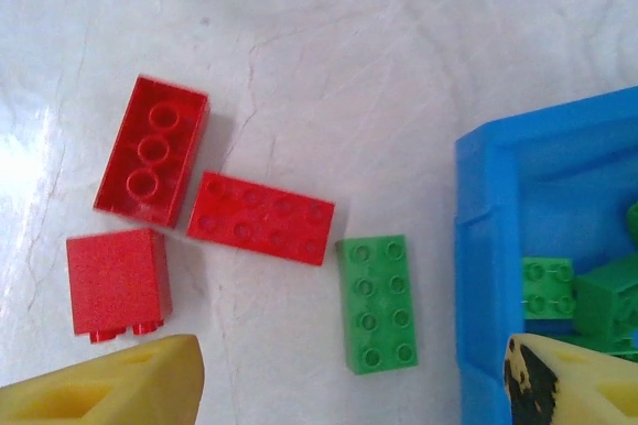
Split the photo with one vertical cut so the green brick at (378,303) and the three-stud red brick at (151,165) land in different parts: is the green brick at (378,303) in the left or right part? right
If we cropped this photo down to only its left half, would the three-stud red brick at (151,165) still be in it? yes
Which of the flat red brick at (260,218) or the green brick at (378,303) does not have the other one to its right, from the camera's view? the green brick
